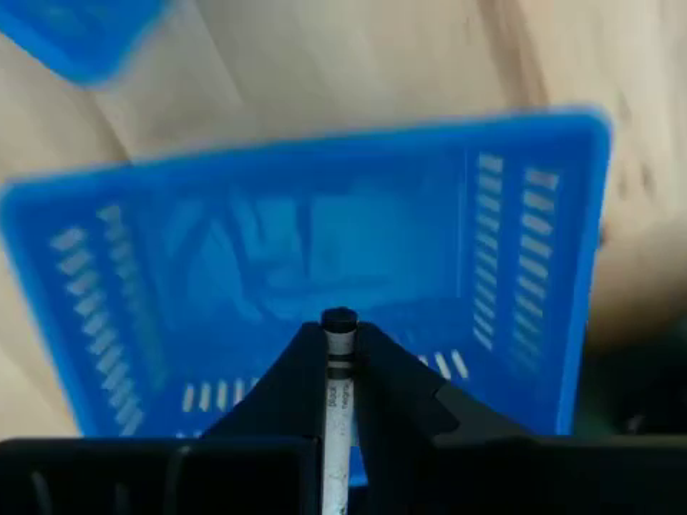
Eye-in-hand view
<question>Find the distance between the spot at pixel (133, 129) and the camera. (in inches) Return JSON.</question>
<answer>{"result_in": 6.1}</answer>
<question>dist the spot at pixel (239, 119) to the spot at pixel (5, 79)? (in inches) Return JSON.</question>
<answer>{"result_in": 3.1}</answer>
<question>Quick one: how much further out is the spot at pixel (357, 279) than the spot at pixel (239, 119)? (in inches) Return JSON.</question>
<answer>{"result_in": 1.1}</answer>
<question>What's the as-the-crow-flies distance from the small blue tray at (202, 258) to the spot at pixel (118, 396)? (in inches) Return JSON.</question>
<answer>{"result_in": 2.2}</answer>
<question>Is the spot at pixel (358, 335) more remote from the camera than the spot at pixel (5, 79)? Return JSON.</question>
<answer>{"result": false}</answer>
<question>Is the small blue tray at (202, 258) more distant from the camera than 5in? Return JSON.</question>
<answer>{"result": true}</answer>
